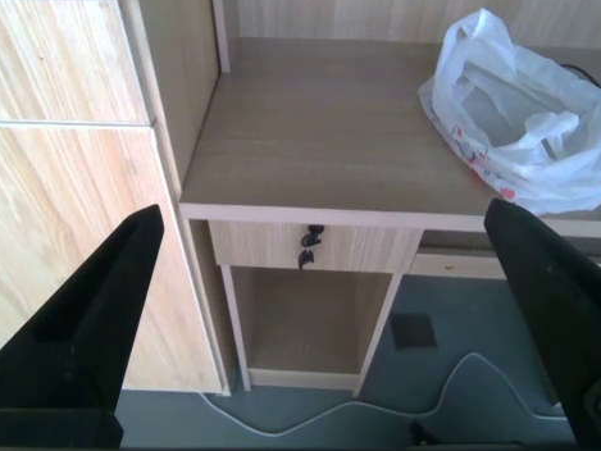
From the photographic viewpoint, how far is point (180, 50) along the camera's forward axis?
470 millimetres

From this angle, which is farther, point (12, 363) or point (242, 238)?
point (242, 238)

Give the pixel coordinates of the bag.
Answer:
(520,118)

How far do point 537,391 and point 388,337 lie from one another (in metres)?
0.36

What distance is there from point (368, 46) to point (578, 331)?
745 millimetres

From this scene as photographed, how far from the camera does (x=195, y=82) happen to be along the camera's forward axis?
539 millimetres

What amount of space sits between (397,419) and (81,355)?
1.00 m

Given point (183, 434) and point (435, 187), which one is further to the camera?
point (183, 434)

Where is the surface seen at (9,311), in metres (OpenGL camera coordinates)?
(-0.481, -0.143, -0.665)

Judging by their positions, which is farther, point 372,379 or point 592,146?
point 372,379

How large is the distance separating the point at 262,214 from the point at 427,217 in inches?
7.67

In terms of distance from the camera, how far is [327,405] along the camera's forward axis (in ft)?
3.16

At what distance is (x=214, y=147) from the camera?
0.56 m

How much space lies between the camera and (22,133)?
41.8 cm

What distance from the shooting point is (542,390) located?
1.01 m

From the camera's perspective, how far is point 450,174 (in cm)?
54.5

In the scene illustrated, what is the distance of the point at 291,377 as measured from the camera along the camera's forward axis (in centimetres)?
93.5

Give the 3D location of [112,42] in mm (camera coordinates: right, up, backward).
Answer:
(-162, 156, -354)
